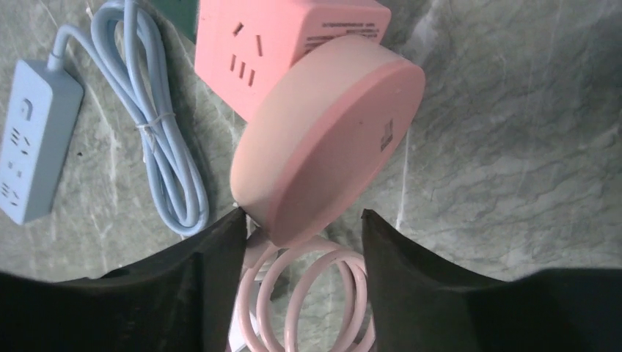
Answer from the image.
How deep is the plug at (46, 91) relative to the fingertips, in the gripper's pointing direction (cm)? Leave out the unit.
13
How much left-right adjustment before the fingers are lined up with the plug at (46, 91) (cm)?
left by 21
